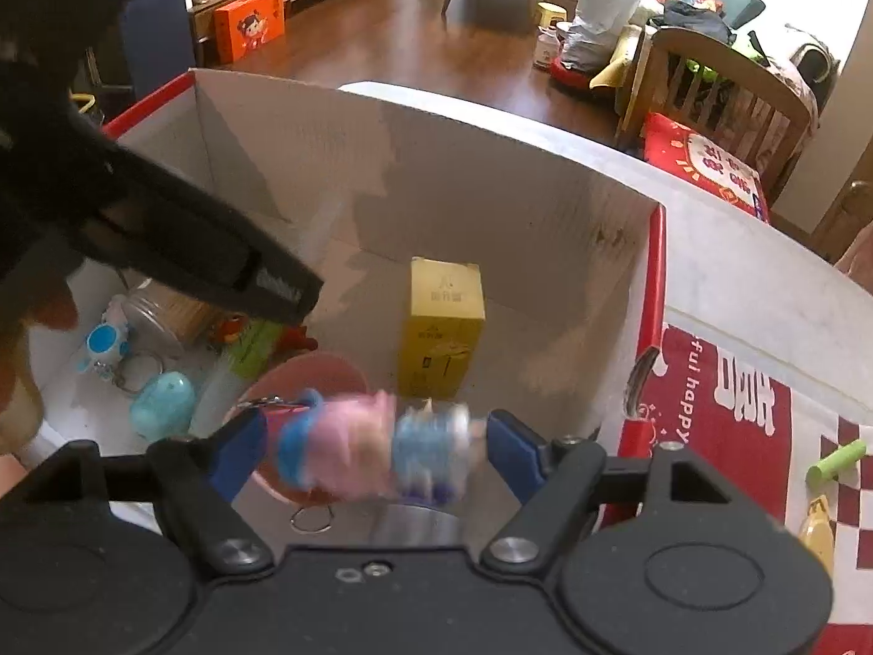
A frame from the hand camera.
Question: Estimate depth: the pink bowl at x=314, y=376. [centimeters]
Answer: That's 21.5 cm.

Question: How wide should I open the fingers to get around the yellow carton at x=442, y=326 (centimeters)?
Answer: About 3.3 cm, judging by the image.

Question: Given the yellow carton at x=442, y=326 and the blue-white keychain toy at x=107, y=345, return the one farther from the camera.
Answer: The blue-white keychain toy is the more distant one.

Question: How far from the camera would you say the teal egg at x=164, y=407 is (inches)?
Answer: 8.1 in.

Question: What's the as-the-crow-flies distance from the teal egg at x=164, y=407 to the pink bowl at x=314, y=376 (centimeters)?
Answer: approx 7.6 cm

